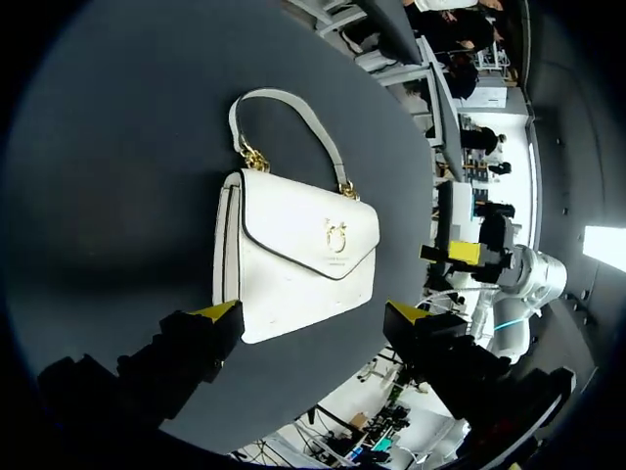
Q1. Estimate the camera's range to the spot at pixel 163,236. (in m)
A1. 0.143 metres

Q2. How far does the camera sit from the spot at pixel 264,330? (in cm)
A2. 15.6 centimetres

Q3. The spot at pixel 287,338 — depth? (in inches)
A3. 10.0 inches

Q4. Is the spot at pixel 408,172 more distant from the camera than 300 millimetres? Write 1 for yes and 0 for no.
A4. 1

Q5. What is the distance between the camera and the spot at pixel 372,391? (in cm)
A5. 255.1 centimetres

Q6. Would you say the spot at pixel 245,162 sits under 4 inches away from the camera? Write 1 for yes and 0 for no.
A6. 0

